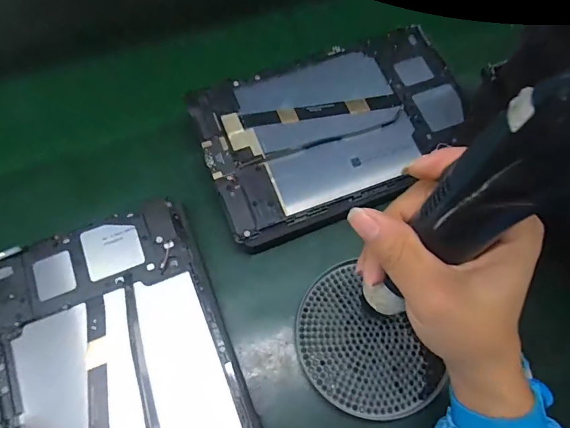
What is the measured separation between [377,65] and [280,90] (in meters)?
0.094

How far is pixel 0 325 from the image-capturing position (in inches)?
11.74

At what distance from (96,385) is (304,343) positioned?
0.146 meters

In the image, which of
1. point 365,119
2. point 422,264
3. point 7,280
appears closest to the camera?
point 422,264

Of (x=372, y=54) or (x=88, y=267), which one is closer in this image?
(x=88, y=267)

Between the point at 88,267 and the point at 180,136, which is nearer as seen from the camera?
the point at 88,267

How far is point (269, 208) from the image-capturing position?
33.9 cm

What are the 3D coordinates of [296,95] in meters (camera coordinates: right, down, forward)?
(0.010, -0.106, 0.380)

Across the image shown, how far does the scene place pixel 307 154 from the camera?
36.2 centimetres

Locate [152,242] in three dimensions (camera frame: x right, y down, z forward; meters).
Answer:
(-0.101, 0.021, 0.324)

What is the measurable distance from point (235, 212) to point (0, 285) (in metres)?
0.178

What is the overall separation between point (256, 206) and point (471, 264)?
18.2cm

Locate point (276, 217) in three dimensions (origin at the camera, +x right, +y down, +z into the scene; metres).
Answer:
(-0.007, 0.002, 0.337)

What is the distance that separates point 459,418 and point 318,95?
27.1 cm

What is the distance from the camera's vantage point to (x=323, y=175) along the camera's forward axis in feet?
1.163

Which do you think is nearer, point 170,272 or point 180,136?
point 170,272

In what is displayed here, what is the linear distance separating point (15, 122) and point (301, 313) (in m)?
0.341

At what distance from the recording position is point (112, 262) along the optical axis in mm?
317

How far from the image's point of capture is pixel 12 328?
29.6cm

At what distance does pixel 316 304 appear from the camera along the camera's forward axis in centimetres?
32.9

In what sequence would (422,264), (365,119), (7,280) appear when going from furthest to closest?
(365,119) > (7,280) > (422,264)

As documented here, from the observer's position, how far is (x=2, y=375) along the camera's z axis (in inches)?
11.32

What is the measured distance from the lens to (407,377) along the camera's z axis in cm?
30.9
